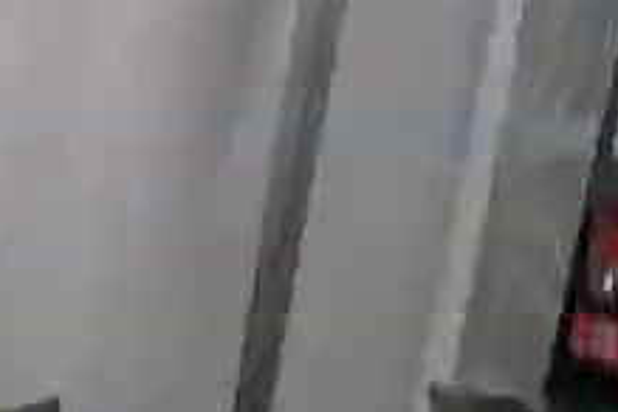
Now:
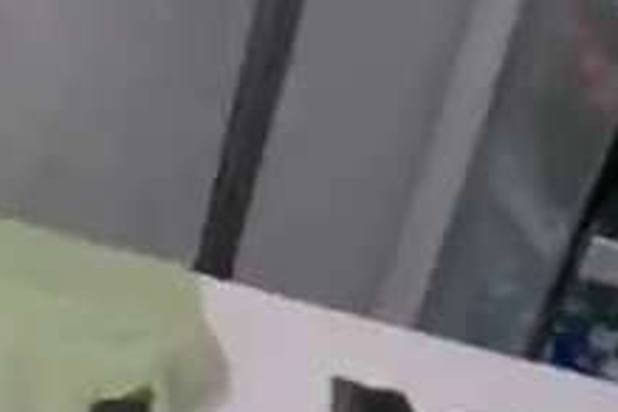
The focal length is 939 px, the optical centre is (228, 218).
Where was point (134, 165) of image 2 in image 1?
[159, 407]
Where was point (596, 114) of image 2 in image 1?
[539, 340]
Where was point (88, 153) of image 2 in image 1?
[118, 399]
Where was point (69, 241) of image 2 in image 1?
out of view
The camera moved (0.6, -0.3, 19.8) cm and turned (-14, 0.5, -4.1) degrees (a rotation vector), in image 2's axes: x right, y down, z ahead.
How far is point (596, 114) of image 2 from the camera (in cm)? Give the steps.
In image 1: (539, 340)
Lens distortion: small
With the camera's turn undone = (539, 340) rotated by (14, -0.5, 4.1) degrees = (527, 131)
Disparity in x = 527 - 596 = -69 px
Pixels from centre = 527 - 228 = 299 px
Depth = (focal length * move right - pixels from centre * move ahead) / disparity = (939 * 0.6 - 299 * 19.8) / (-69) = (563.4 - 5920.2) / (-69) = -5356.8 / (-69) = 77.6 cm
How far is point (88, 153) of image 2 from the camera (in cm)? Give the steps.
In image 1: (118, 399)
Lens distortion: small
With the camera's turn undone = (118, 399) rotated by (14, -0.5, 4.1) degrees = (107, 159)
Disparity in x = 107 - 88 = 19 px
Pixels from centre = 107 - 228 = -121 px
Depth = (focal length * move right - pixels from centre * move ahead) / disparity = (939 * 0.6 - (-121) * 19.8) / 19 = (563.4 - (-2395.8)) / 19 = 2959.2 / 19 = 155.7 cm
